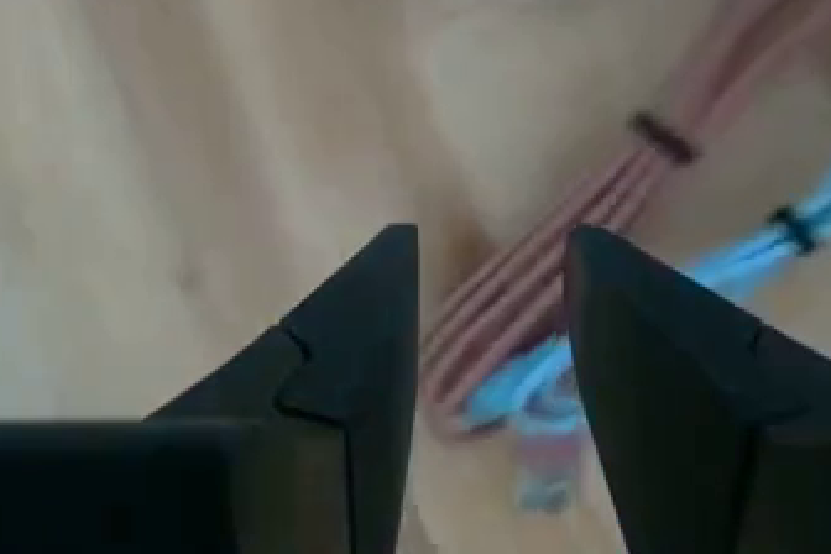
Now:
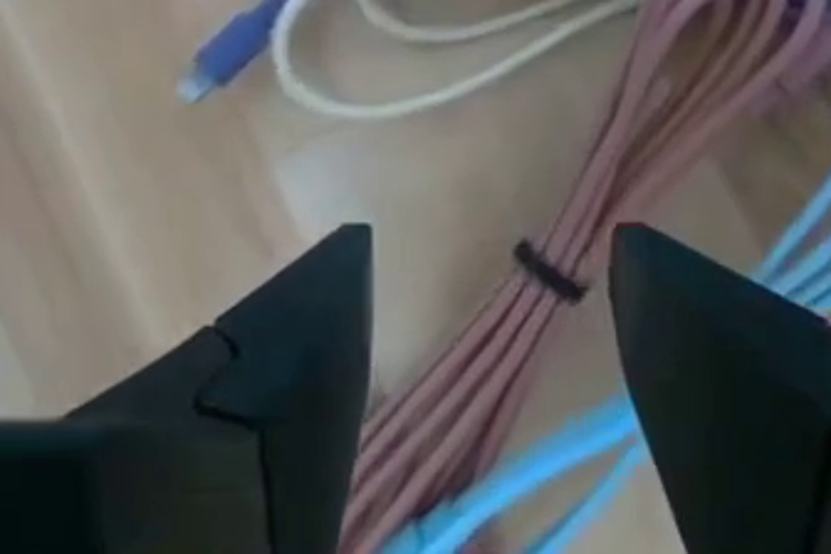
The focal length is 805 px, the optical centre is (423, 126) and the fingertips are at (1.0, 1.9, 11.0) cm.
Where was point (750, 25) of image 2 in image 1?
out of view
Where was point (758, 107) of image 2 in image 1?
out of view
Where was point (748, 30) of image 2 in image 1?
out of view
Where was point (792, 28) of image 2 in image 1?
out of view
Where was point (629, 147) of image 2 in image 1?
[743, 34]
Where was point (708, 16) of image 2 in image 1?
out of view
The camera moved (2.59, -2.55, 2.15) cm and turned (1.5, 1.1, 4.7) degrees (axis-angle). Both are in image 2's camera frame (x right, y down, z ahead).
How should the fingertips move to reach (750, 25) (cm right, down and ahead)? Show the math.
In image 1: out of view, so can't triangulate
Estimated depth ≈ 14.7 cm
Right of the camera = (x - centre x) × depth / focal length = (750 - 423) × 14.7 / 805 = 6.0 cm
Down from the camera = (y - centre y) × depth / focal length = (25 - 126) × 14.7 / 805 = -1.8 cm
Offset = (right, down, depth) - fingertips = (6.0, -1.8, 14.7) - (1.0, 1.9, 11.0) = (5.0, -3.7, 3.7) cm
Would closing now pinch that exact spot? no
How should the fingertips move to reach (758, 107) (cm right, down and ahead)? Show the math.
In image 1: out of view, so can't triangulate
Estimated depth ≈ 14.9 cm
Right of the camera = (x - centre x) × depth / focal length = (758 - 423) × 14.9 / 805 = 6.2 cm
Down from the camera = (y - centre y) × depth / focal length = (107 - 126) × 14.9 / 805 = -0.4 cm
Offset = (right, down, depth) - fingertips = (6.2, -0.4, 14.9) - (1.0, 1.9, 11.0) = (5.2, -2.3, 3.9) cm
Would closing now pinch that exact spot? no
